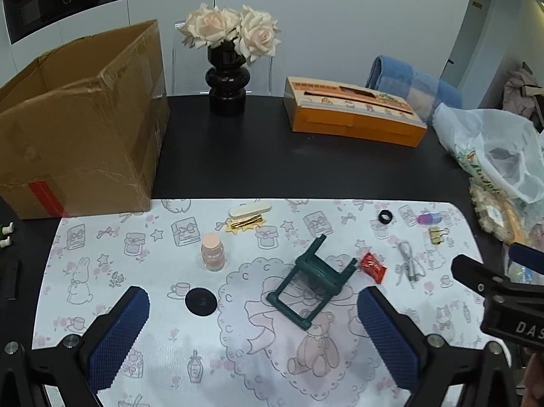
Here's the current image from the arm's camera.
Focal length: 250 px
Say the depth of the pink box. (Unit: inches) No pink box in this image.
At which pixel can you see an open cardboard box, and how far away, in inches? (70, 127), 7.2 in
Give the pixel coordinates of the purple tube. (429, 218)
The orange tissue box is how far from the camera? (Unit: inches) 16.6 in.
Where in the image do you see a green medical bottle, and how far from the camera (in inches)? Not in the image.
